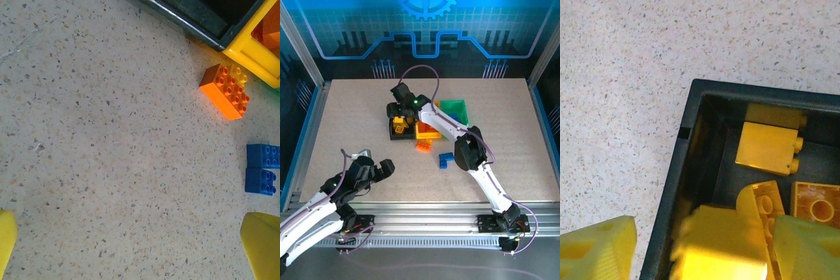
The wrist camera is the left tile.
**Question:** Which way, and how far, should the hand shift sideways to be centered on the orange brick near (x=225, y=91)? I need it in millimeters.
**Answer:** 109 right

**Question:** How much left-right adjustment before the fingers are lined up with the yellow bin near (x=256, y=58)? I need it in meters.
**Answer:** 0.149 right

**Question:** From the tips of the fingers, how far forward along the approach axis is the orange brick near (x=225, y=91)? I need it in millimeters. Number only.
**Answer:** 186

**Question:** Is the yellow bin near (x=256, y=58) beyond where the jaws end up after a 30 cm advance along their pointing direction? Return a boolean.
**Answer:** False

